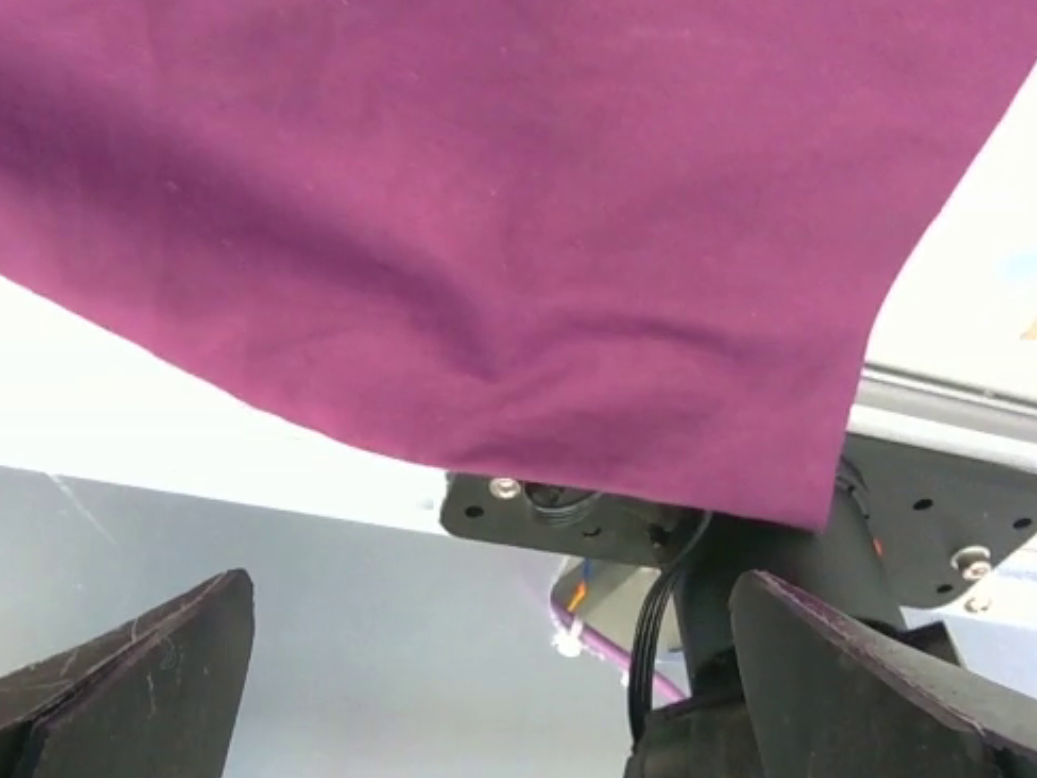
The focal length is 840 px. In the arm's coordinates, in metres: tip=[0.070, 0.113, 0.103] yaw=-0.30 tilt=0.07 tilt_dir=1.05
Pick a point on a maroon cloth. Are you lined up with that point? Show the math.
Maroon cloth: pixel (574, 222)
Spot straight below the gripper: (489, 283)
Error right in the picture ≈ 0.022 m
Error up in the picture ≈ 0.018 m
Picture right, in the arm's axes = (cos(yaw), sin(yaw)) = (cos(-0.30), sin(-0.30)) = (0.955, -0.296)
Picture up, in the arm's axes = (-sin(yaw), cos(yaw)) = (0.296, 0.955)
Move = error right × picture right + error up × picture up = 0.022 × (0.955, -0.296) + 0.018 × (0.296, 0.955) = (0.026, 0.011) m
Goal = tip + move = (0.070, 0.113) + (0.026, 0.011) = (0.096, 0.124) m
Length of the move = √(0.026² + 0.011²) = 0.028 m
Lined up (within 0.02 m)? 0.028 ≥ 0.02, so no
